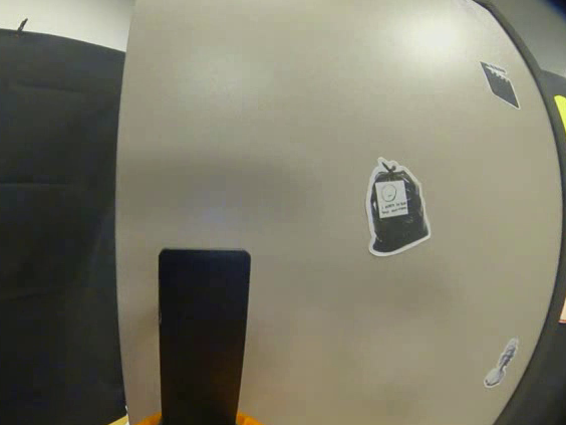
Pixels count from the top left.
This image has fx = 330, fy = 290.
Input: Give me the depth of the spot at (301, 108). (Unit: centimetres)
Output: 15.4 centimetres
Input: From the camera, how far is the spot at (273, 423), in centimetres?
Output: 13.2 centimetres
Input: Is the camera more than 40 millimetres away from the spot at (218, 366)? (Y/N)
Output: Y
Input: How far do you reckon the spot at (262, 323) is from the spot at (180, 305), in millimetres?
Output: 54 millimetres
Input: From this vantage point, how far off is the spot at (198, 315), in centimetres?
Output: 9.8 centimetres
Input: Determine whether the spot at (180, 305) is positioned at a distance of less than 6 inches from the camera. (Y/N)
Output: Y
